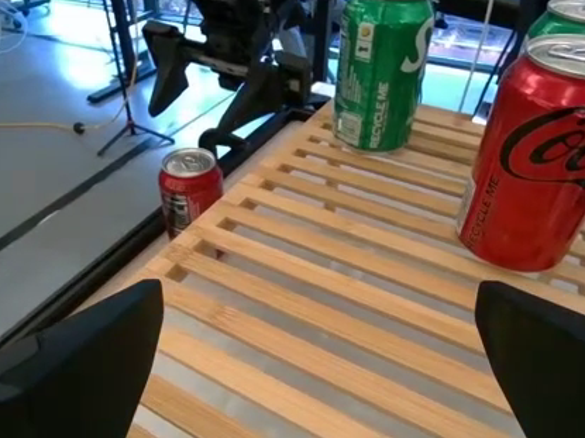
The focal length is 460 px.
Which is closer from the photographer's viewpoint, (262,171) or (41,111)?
(262,171)

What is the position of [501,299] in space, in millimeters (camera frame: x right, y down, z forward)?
(43, 17, 97)

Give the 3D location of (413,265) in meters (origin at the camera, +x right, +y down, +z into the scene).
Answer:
(0.075, 0.029, 0.287)

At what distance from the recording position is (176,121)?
2613 mm

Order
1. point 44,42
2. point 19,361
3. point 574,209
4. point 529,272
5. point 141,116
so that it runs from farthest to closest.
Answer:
point 44,42
point 141,116
point 529,272
point 574,209
point 19,361

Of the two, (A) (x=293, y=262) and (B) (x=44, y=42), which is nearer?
(A) (x=293, y=262)

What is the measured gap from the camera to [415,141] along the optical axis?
0.40m

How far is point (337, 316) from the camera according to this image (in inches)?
9.81

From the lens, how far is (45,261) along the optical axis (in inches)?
66.98

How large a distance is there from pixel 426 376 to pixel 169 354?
0.13 m

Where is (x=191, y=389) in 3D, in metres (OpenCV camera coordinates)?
(-0.051, 0.085, 0.224)

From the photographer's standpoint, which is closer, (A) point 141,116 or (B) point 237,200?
(B) point 237,200

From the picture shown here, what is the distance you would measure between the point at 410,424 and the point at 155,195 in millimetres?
1971

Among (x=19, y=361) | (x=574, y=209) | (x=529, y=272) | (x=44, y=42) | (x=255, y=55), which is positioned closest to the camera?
(x=19, y=361)

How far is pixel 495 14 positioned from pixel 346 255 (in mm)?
908

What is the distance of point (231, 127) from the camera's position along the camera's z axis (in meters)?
0.42

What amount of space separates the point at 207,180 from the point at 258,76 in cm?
11.1

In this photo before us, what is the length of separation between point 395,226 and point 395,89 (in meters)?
0.10

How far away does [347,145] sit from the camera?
386 mm

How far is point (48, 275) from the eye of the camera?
1646 millimetres

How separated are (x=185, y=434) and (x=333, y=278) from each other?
11.7 cm

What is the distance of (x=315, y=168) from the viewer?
36.6 centimetres

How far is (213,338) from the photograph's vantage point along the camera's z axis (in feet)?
0.79
